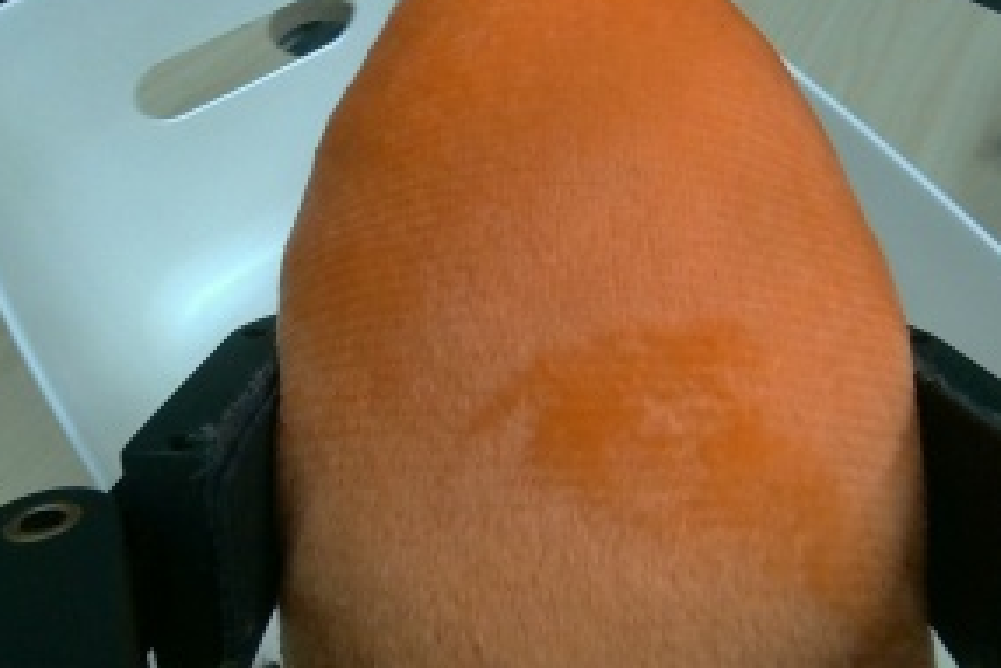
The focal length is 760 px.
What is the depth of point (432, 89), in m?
0.070
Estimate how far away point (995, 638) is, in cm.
6.7
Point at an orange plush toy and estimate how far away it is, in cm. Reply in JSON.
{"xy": [603, 491], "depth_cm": 5.8}
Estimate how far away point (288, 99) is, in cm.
28.7
